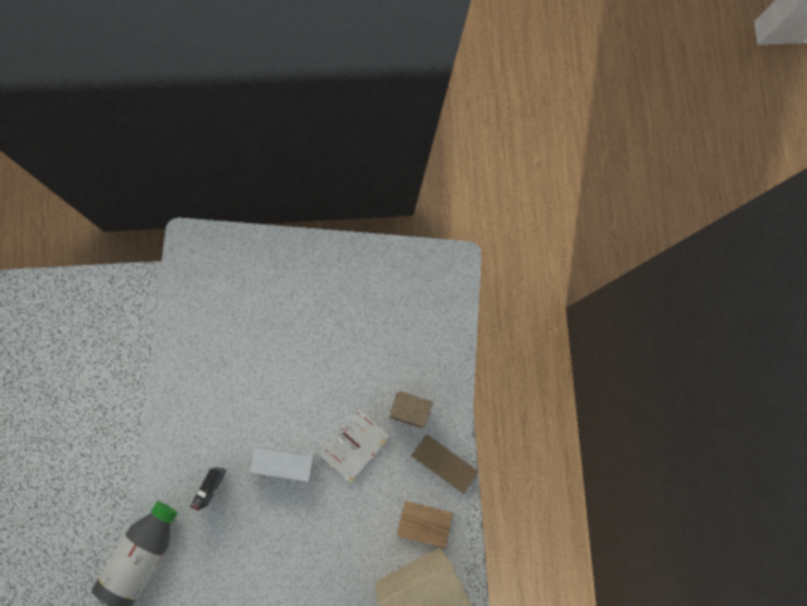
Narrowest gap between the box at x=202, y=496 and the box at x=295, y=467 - 3.3 centimetres
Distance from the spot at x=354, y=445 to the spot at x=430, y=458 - 9.8 centimetres
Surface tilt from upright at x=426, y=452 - 90°
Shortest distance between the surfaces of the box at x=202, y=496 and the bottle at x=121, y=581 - 2.5 centimetres
